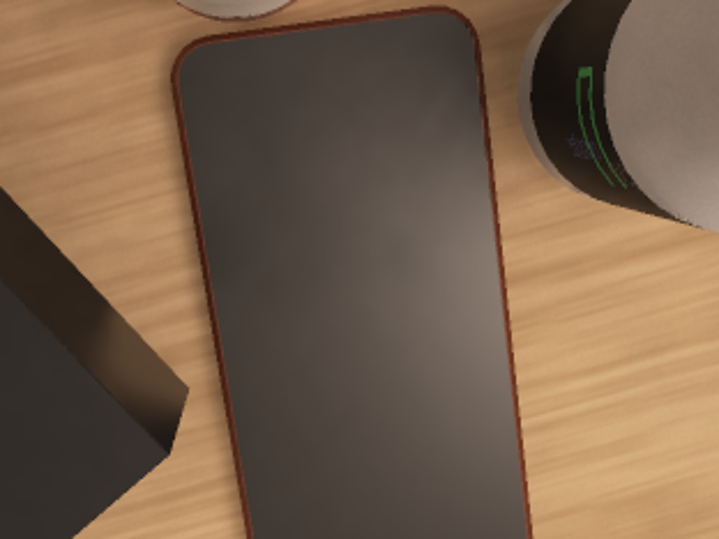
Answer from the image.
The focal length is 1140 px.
Operator: please estimate depth for the phone located at <360, 314>
No need to be exact.
Robot: 11 inches
Operator: i need the depth for pixel <683, 302>
No need to be exact.
Robot: 12 inches
Operator: So how far away from us is pixel <63, 12> in this picture? No need to be exact.
Robot: 11 inches
Operator: Does the gap between the lens and pixel <480, 309> exceed 7.4 inches? Return a boolean.
Robot: True
Operator: the depth at pixel <478, 429>? No need to be exact.
Robot: 12 inches
Operator: I'm trying to figure out if pixel <125, 261> or pixel <708, 141> is closer to the camera. Which?
Robot: Pixel <708, 141>
